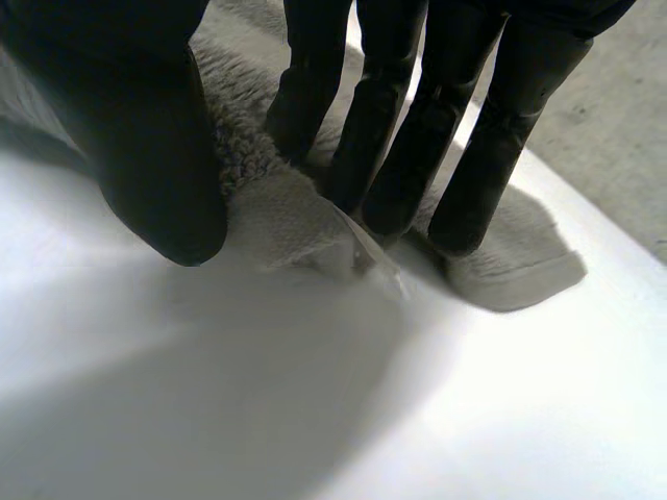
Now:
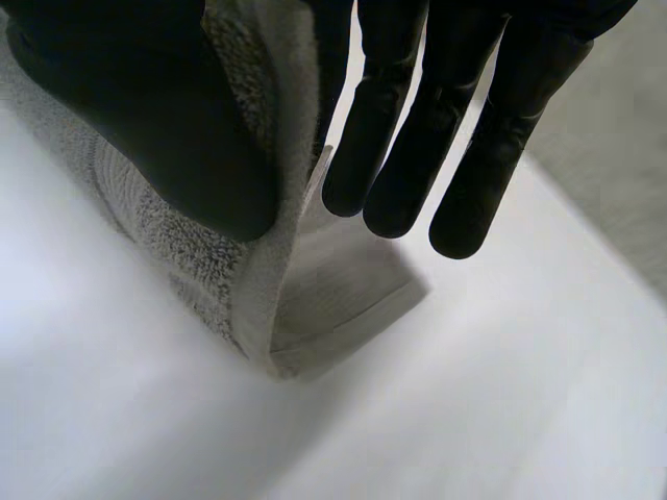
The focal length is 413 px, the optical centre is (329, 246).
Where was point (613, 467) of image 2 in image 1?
out of view
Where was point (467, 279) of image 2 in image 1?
[584, 298]
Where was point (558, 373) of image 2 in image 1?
out of view
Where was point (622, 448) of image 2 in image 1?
out of view
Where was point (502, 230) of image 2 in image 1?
[598, 246]
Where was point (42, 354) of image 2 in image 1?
out of view
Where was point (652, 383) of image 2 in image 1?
out of view
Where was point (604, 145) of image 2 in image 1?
out of view
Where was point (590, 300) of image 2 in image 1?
out of view
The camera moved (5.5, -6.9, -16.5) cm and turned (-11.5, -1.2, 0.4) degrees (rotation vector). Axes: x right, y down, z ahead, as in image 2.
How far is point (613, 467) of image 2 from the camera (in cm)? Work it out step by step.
Match in image 1: out of view, so can't triangulate
Depth by eye ≈ 42.6 cm
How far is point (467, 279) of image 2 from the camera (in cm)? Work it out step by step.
Match in image 1: (584, 298)
Lens distortion: small
Without the rotation = (584, 298) rotated by (11.5, 1.2, -0.4) degrees = (595, 213)
Disparity in x = 595 − 467 = 128 px
Pixels from centre = 595 − 329 = 266 px
Depth = (focal length × move right − pixels from centre × move ahead) / disparity = (413 × 5.5 − 266 × (-16.5)) / 128 = (2271.5 − (-4389)) / 128 = 6660.5 / 128 = 52.0 cm
